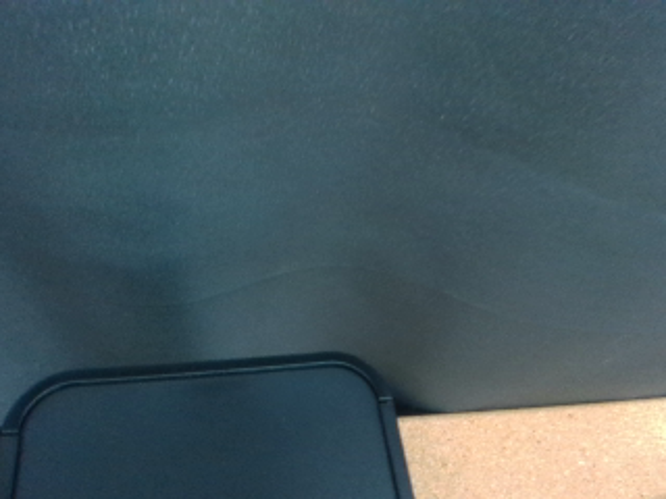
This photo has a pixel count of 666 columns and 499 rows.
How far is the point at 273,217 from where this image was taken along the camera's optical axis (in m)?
0.316

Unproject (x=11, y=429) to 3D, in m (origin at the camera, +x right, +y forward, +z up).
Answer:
(-0.097, 0.187, -0.053)

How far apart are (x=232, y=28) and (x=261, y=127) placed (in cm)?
5.0

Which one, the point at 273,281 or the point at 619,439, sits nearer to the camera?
the point at 273,281

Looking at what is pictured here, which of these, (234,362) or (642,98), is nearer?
(234,362)

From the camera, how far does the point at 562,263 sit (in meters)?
0.335

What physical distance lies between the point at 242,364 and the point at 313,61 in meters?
0.114

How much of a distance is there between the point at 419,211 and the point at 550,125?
0.271 ft

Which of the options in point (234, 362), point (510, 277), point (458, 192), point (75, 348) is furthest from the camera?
point (75, 348)

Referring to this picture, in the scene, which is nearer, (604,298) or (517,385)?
(604,298)

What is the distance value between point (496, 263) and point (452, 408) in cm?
23.3

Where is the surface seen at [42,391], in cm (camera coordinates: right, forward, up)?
(-9.2, 19.6, -4.4)

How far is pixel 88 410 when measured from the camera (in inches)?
7.67

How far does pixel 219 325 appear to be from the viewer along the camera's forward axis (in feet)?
1.300

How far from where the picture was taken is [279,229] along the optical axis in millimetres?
327

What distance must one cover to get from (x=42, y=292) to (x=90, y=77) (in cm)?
16.2

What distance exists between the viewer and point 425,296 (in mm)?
391

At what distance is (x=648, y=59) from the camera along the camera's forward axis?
232 mm

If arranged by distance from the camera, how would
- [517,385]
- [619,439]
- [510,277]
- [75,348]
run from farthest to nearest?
[619,439] → [517,385] → [75,348] → [510,277]

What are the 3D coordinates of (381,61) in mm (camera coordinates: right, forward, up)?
(15, 243, 71)

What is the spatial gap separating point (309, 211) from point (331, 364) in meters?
0.117

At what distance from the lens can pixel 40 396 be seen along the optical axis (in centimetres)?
19.5

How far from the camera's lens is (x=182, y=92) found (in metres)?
0.237
